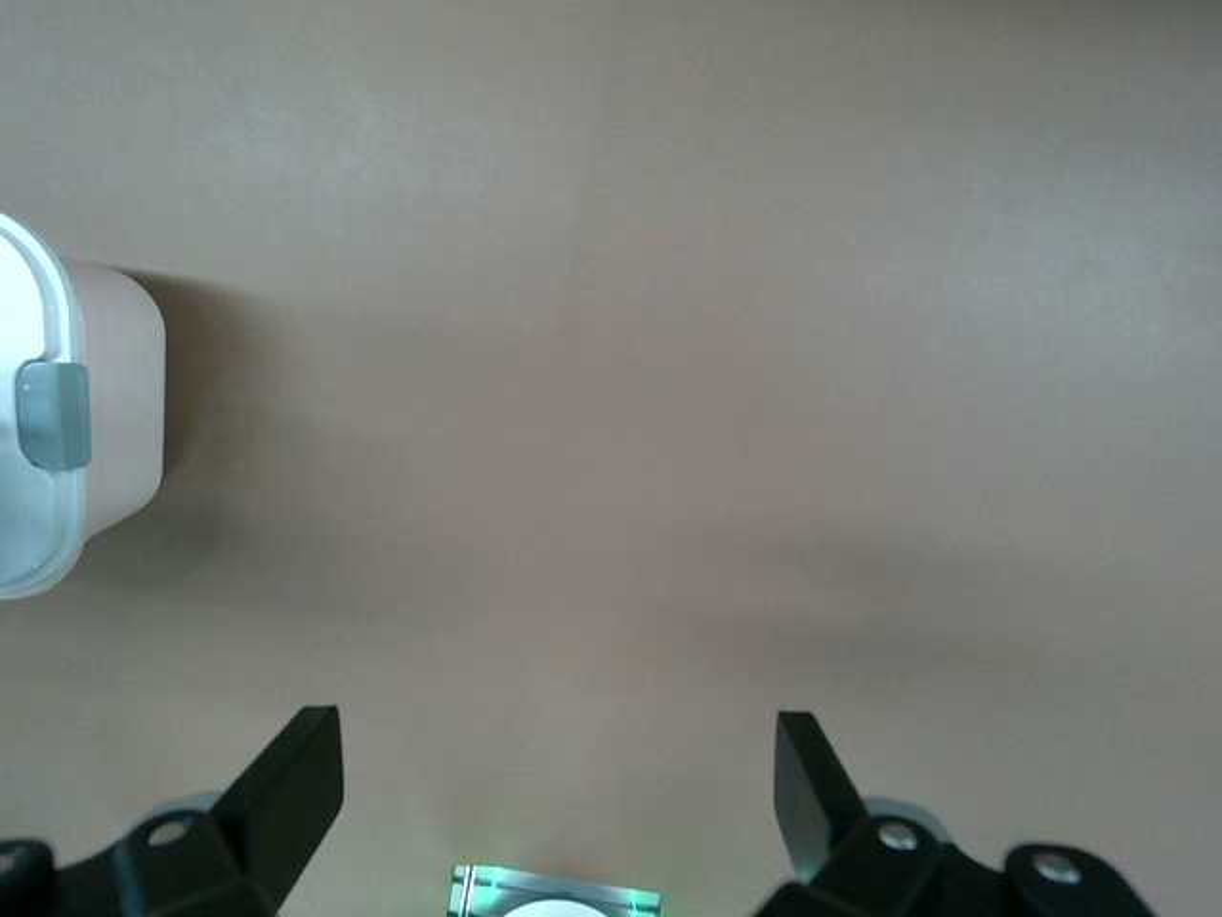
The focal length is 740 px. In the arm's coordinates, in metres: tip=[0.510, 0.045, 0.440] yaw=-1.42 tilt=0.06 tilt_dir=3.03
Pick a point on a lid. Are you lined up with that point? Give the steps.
Lid: pixel (44, 381)
Where the gripper would land: (605, 441)
Gap right in the picture: about -0.323 m
Gap up in the picture: about 0.062 m
Picture right, in the arm's axes = (cos(yaw), sin(yaw)) = (cos(-1.42), sin(-1.42)) = (0.150, -0.989)
Picture up, in the arm's axes = (-sin(yaw), cos(yaw)) = (0.989, 0.150)
Move = gap right * picture right + gap up * picture up = -0.323 * (0.150, -0.989) + 0.062 * (0.989, 0.150) = (0.013, 0.329) m
Target = tip + move = (0.510, 0.045) + (0.013, 0.329) = (0.523, 0.374) m
Distance to move = sqrt(0.013^2 + 0.329^2) = 0.329 m
Lined up (within 0.02 m)? 0.329 >= 0.02, so no
